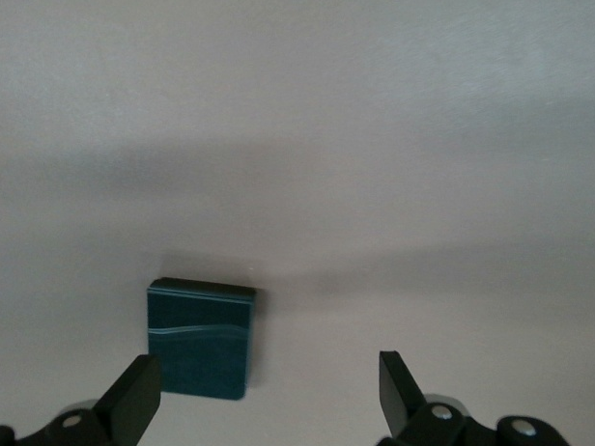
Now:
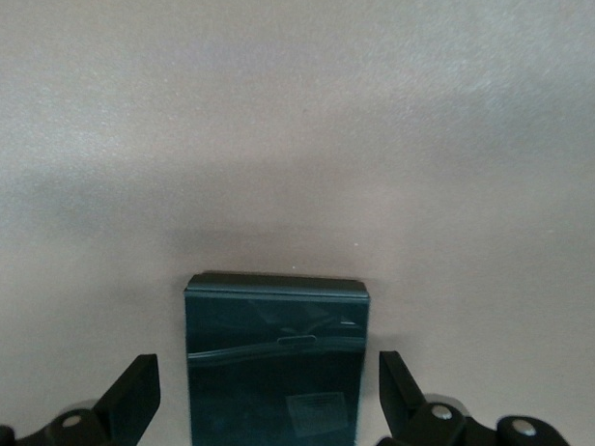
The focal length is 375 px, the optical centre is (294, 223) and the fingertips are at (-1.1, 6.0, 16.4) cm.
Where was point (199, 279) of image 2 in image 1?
[157, 283]
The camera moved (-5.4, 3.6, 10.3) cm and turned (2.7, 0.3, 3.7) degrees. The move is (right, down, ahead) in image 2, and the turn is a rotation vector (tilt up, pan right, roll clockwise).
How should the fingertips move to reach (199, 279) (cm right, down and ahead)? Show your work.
In image 1: (157, 283)
Lens distortion: small
Corrected for the turn = (157, 283) rotated by (-2.7, -0.3, -3.7) degrees = (158, 310)
Disparity in x = 158 - 199 = -41 px
Pixels from centre = 158 - 294 = -136 px
Depth = (focal length * move right - pixels from centre * move ahead) / disparity = (375 * (-5.4) - (-136) * 10.3) / (-41) = (-2025 - (-1400.8)) / (-41) = -624.2 / (-41) = 15.2 cm
Right of the camera = (x - centre x) * depth / focal length = (199 - 294) * 15.2 / 375 = -3.9 cm
Down from the camera = (y - centre y) * depth / focal length = (279 - 223) * 15.2 / 375 = 2.3 cm
Offset = (right, down, depth) - fingertips = (-3.9, 2.3, 15.2) - (-1.1, 6.0, 16.4) = (-2.8, -3.7, -1.2) cm
Between the fingers? no
